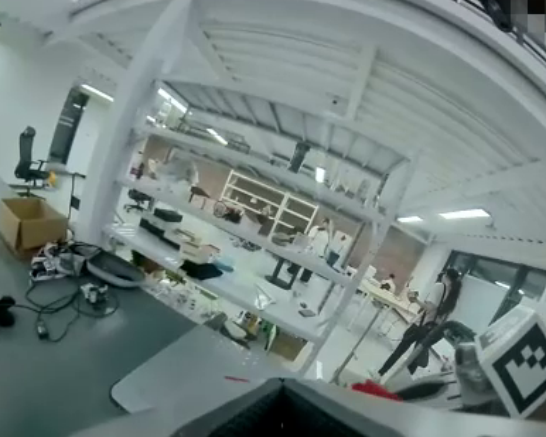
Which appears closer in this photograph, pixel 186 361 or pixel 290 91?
pixel 186 361

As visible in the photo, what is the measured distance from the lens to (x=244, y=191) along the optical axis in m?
6.20

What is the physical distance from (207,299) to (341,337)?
6.812 feet

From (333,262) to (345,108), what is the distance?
229.2cm

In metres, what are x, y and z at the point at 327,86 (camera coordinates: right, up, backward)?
(0.649, 1.658, -2.546)

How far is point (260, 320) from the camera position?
1614 millimetres

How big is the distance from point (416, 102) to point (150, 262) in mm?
3074

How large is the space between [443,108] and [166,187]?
8.593 ft

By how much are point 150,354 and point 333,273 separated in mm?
1125

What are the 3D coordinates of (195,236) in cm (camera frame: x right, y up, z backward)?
(-70.2, -15.0, -189.6)

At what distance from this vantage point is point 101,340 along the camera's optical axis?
811 mm

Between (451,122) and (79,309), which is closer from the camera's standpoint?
(79,309)

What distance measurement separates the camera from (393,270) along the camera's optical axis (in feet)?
16.75

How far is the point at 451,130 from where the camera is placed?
1958 millimetres

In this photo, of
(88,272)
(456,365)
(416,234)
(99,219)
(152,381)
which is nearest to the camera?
(456,365)

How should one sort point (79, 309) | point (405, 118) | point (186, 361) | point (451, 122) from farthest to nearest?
point (405, 118), point (451, 122), point (79, 309), point (186, 361)

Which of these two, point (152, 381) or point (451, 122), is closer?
point (152, 381)

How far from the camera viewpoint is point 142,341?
938mm

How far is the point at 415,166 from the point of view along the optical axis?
1148mm

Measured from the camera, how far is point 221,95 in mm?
1596

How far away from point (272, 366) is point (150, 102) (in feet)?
6.94

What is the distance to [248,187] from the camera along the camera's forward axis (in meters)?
6.21

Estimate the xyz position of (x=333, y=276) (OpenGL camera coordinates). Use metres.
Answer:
(0.358, -0.334, -1.198)
